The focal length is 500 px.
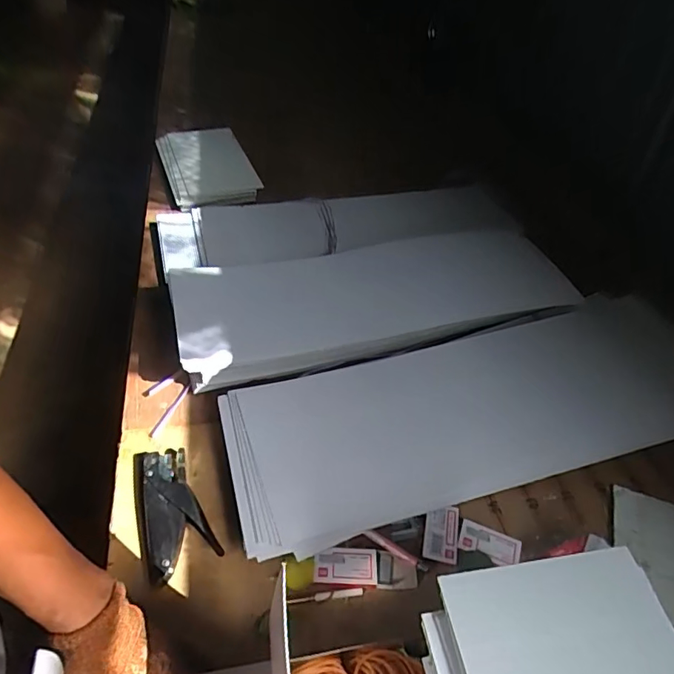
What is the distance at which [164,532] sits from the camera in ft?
1.81

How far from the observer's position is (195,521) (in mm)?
563

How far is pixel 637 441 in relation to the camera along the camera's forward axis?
65.4cm

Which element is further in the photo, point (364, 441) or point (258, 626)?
point (364, 441)

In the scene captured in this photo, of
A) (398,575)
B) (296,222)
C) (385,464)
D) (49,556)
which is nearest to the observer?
(49,556)

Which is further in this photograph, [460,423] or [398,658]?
[460,423]

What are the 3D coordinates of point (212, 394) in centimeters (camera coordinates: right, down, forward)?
(-17.8, 8.2, 70.6)

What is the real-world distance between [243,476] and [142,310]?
0.44 m

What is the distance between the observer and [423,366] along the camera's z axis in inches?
28.35

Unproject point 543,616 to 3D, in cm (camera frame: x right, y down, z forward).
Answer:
(14.8, 20.1, 35.7)

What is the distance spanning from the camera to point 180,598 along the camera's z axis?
0.53 metres

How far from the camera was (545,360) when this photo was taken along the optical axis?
0.72 m

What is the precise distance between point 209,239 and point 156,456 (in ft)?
1.98

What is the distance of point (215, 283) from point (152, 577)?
46.2 cm

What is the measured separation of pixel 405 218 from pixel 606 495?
2.318 feet

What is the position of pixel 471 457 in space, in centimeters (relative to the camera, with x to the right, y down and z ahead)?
(17.3, 15.5, 63.9)

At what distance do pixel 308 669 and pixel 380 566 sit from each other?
0.542ft

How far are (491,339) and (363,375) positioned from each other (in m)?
0.20

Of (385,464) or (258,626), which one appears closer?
(258,626)

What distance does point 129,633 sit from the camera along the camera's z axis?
1.283 ft

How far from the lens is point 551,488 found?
2.024 feet

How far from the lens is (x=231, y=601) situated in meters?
0.53

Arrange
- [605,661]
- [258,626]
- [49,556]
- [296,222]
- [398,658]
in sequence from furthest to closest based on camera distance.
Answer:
1. [296,222]
2. [258,626]
3. [398,658]
4. [49,556]
5. [605,661]
